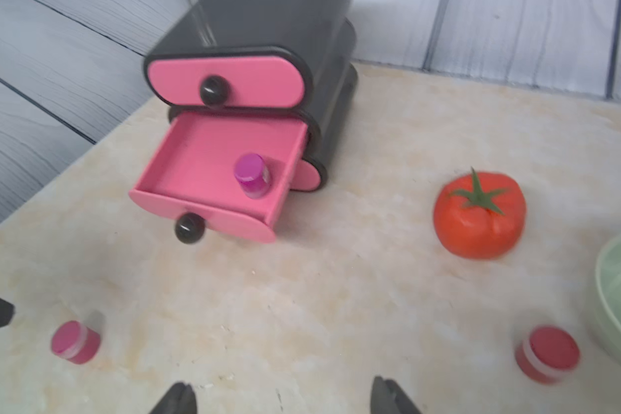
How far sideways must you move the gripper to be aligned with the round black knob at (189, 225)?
Estimate: 9 centimetres to the left.
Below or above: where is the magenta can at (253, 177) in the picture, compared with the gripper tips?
The magenta can at (253, 177) appears above the gripper tips in the picture.
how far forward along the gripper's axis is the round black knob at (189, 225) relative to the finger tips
Roughly 21 centimetres ahead of the tips.
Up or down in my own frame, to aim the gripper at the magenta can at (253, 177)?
Move the gripper down.
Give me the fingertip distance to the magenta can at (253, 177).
It measures 23 centimetres.
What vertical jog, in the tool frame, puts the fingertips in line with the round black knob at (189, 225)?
Shift 8 centimetres down.
